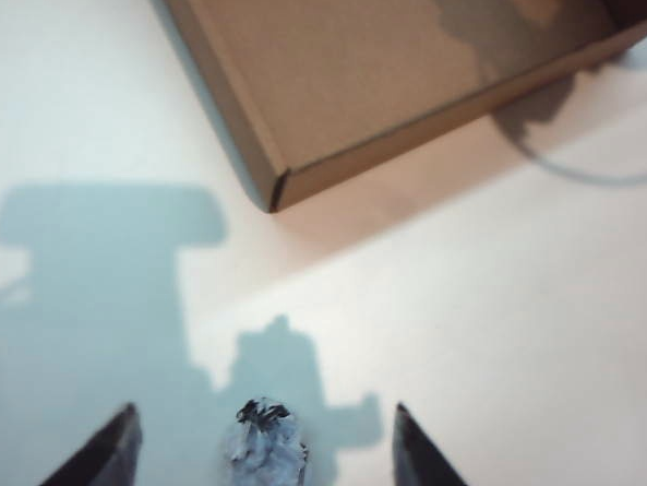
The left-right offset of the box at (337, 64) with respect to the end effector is 19 mm to the right.
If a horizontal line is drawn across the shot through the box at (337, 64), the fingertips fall below it.
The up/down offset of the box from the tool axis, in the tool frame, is 33 mm up.
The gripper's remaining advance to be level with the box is 173 mm.
